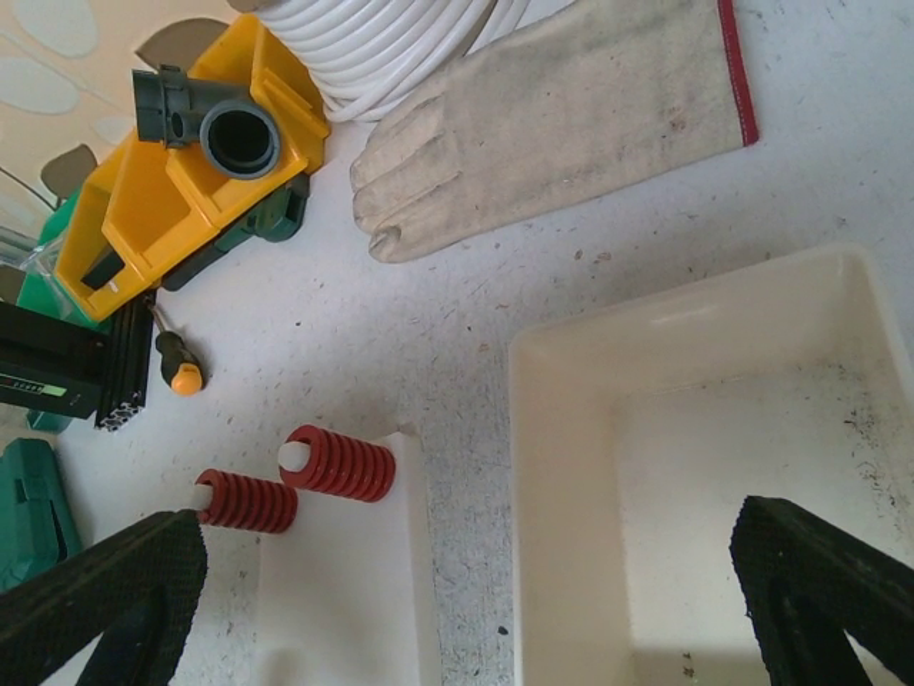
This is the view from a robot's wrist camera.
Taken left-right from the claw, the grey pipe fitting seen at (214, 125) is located 18.4 centimeters to the left.
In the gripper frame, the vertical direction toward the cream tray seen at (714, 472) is down.
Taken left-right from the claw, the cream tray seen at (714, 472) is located 9.7 centimeters to the right.
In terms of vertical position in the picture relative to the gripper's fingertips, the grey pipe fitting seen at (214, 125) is further up.
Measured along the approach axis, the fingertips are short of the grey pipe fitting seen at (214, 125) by 36.2 centimeters.
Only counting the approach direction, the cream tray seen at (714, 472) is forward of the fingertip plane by 9.5 centimeters.
